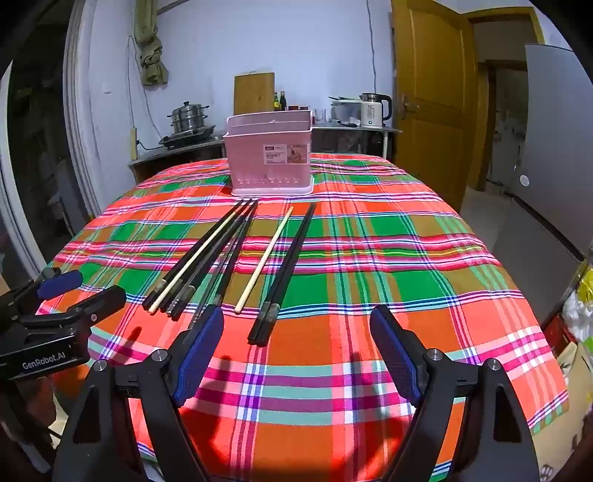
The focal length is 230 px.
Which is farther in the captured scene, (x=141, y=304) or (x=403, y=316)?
(x=141, y=304)

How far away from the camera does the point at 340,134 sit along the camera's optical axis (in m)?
1.545

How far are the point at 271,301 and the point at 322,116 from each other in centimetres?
173.2

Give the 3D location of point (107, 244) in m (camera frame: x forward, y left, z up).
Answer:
(0.283, 0.310, 0.008)

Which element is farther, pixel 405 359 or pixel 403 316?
pixel 403 316

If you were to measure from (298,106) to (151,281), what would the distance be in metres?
1.716

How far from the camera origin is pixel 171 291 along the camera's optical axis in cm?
19.8

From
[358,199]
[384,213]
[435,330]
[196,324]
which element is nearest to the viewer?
[196,324]

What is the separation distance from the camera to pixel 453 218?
0.278 m

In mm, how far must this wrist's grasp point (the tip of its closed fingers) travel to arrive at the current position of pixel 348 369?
55

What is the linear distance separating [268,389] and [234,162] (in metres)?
0.343

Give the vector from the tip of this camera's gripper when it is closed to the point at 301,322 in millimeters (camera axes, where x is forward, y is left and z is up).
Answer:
(40, -4, -20)

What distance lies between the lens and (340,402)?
0.377 ft

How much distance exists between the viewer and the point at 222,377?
5.18 inches

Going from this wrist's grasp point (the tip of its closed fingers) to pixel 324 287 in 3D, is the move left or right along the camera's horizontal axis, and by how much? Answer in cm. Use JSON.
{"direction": "right", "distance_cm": 2.5}

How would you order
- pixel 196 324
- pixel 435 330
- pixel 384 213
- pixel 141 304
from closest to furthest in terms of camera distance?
pixel 196 324
pixel 435 330
pixel 141 304
pixel 384 213

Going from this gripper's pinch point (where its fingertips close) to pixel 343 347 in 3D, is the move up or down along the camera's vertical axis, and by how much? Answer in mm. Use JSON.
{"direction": "down", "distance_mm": 33}

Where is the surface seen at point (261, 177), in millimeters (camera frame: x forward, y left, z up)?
(371, 58, 122)

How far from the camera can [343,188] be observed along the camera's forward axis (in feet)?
1.268

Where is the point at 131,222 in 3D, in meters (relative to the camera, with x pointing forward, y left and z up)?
(0.328, 0.292, 0.047)

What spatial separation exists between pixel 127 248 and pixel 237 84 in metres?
1.673

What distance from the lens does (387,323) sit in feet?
0.310

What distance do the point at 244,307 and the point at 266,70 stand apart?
182.4 cm

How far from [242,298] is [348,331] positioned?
0.301ft

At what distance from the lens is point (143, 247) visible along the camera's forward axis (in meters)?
0.271

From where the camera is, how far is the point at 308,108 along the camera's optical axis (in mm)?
1525

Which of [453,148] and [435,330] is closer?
[435,330]
